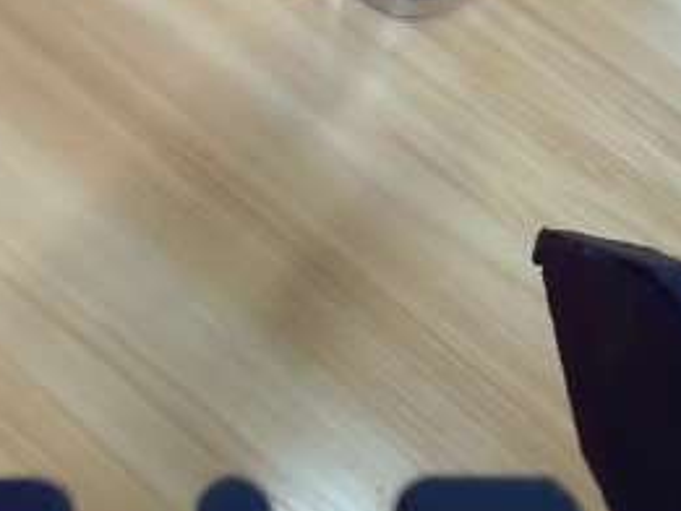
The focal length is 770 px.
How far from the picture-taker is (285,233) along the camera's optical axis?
0.322 meters

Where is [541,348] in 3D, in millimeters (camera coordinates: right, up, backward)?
(80, -38, -325)

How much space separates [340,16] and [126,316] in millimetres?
160

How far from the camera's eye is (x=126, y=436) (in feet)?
0.965

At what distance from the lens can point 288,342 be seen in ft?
1.023

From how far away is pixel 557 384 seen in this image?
323 millimetres

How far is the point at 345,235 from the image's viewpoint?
1.067 feet

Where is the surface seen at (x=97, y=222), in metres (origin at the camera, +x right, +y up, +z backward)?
(-0.100, 0.014, -0.312)

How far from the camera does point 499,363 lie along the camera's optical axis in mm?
321

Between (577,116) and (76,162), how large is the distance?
0.213m

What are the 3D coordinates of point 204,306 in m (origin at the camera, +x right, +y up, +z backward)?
(-0.055, -0.021, -0.310)

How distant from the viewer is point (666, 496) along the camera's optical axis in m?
0.091

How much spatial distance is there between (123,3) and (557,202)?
0.204m

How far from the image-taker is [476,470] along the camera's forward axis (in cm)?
31.7

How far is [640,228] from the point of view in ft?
1.124

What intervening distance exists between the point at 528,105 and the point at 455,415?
136 millimetres

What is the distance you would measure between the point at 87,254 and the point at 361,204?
116mm

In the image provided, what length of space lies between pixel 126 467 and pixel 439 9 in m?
0.232
